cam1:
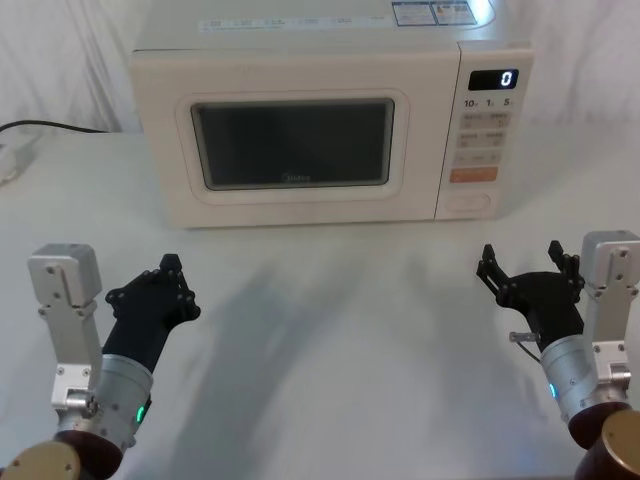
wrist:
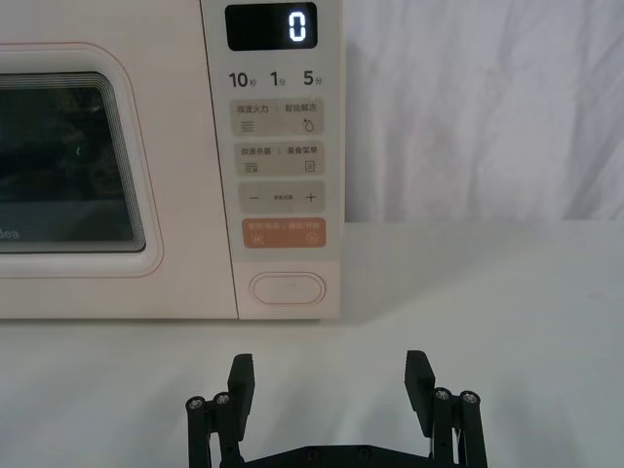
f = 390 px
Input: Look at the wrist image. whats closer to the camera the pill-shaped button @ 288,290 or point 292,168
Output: Point 292,168.
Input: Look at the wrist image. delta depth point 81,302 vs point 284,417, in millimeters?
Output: Around 71 mm.
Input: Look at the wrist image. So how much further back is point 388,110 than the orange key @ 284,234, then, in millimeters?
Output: Around 267 mm.
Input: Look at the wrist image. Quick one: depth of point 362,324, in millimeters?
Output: Around 322 mm.
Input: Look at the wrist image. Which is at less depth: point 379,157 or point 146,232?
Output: Point 146,232.
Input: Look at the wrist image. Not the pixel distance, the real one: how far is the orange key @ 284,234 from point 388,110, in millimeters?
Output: Around 345 mm.
